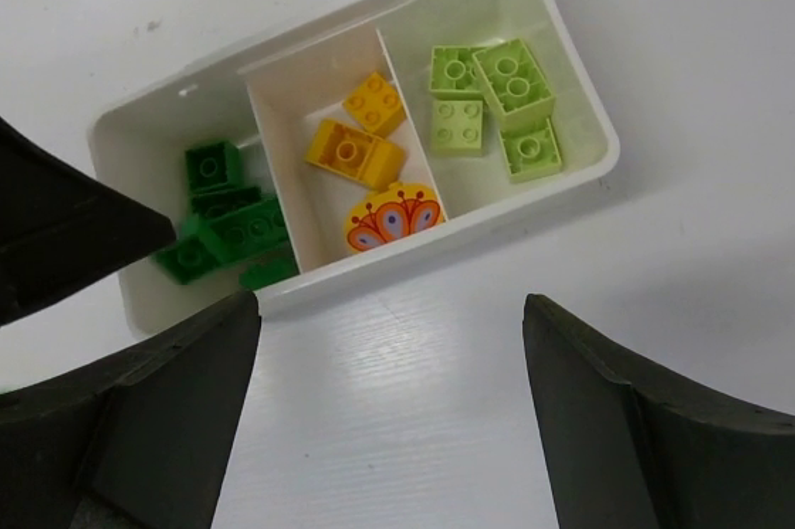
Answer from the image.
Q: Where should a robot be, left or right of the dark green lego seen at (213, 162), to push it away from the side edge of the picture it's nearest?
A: left
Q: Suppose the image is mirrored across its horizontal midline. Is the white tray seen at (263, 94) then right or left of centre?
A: left
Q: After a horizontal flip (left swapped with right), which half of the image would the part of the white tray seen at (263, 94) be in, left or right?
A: right
